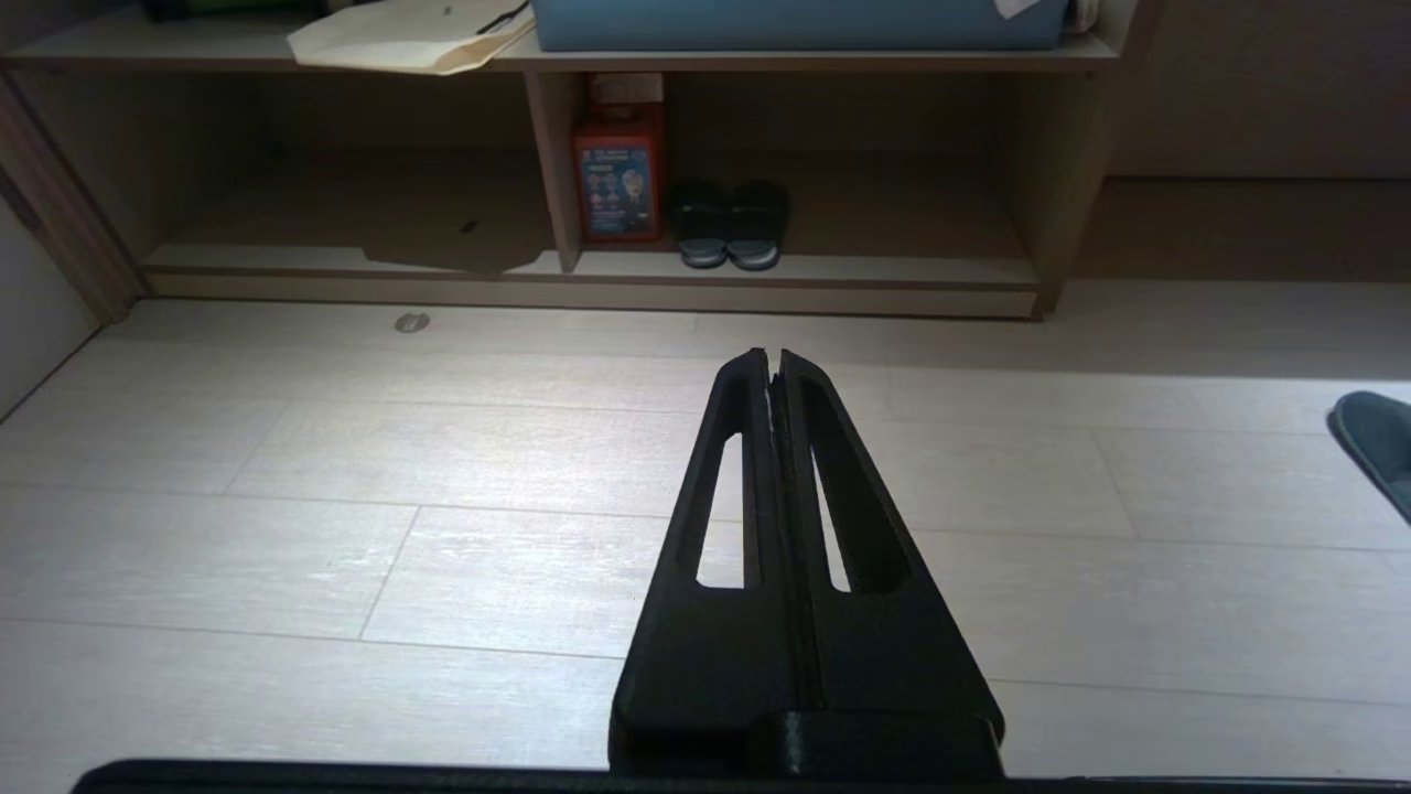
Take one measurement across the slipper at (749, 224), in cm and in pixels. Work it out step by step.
True span: about 9.5 cm
Endpoints: (731, 222), (784, 229)
Apparent span = sqrt((784 - 731)^2 + (229 - 222)^2) = 53 px
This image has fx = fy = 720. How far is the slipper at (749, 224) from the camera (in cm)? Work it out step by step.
Distance from the camera = focal length * true span / apparent span = 720 * 9.5 / 53 = 129.1 cm
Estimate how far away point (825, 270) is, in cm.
121.0
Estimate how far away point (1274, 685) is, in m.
0.75
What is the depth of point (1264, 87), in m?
1.41
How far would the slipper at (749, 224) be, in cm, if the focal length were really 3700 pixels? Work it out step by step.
Distance from the camera = focal length * true span / apparent span = 3700 * 9.5 / 53 = 663.2 cm
